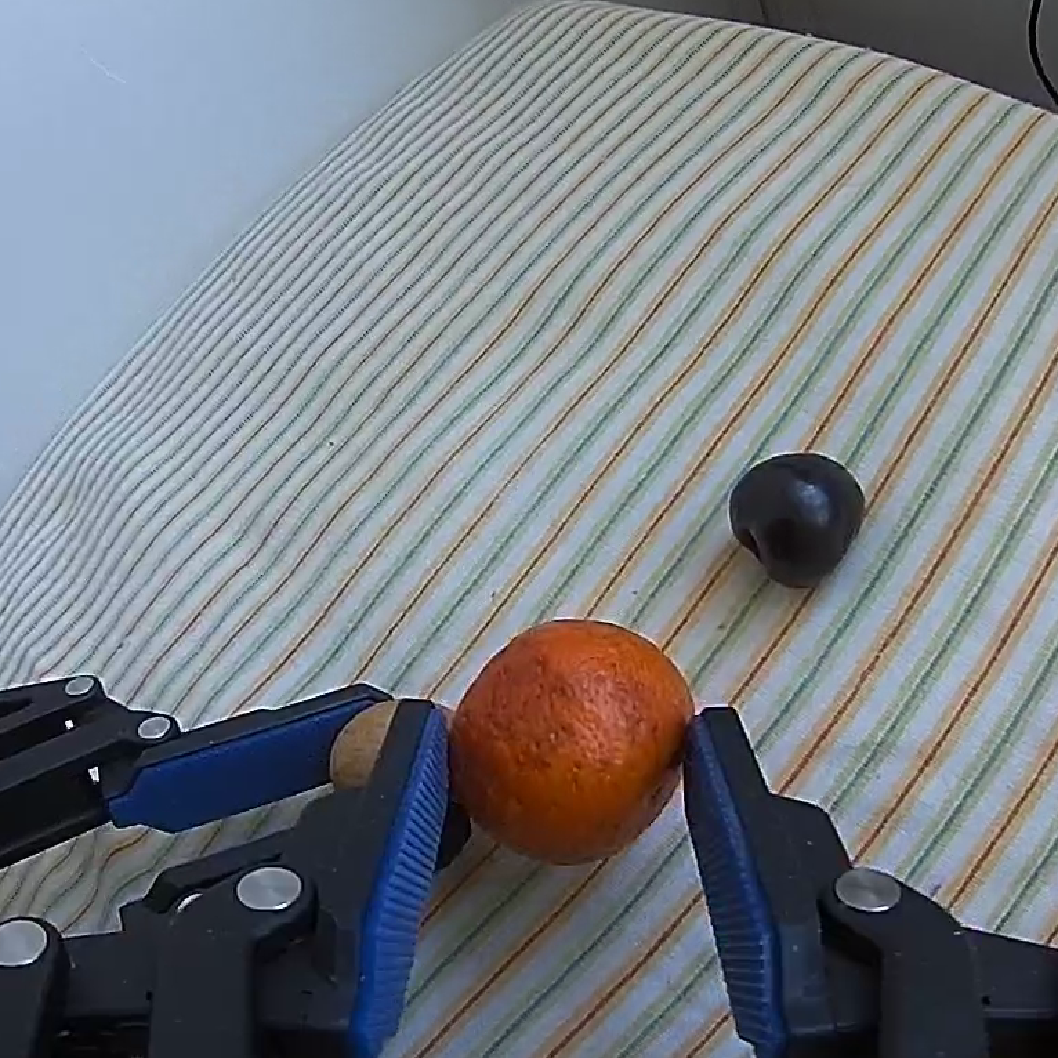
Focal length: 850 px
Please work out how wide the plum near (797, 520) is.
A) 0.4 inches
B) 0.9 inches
B)
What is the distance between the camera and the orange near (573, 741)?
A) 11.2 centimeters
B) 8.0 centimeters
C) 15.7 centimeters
A)
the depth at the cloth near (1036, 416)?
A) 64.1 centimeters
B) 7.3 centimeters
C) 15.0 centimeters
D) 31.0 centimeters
C)
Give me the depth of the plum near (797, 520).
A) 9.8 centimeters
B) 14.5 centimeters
B)
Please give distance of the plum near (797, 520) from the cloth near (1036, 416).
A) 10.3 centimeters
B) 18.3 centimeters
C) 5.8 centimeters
C)
